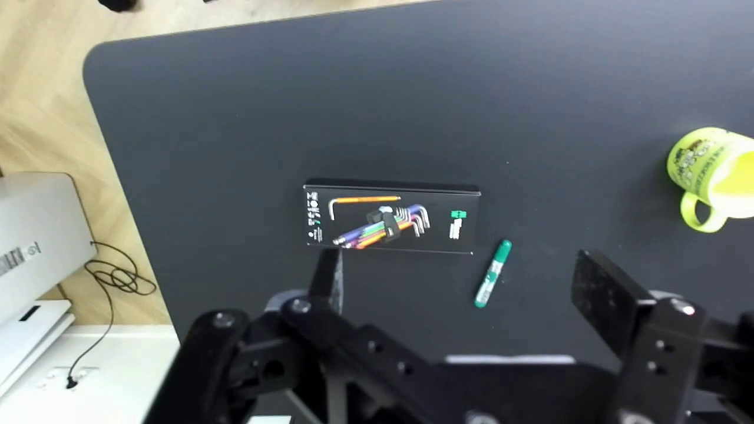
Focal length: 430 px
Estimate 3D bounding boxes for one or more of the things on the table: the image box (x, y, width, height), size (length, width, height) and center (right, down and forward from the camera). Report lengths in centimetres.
1. green marker: [474, 240, 38, 69], [11.5, 2.0, 1.6], [17.6, 9.5, 66.0] cm

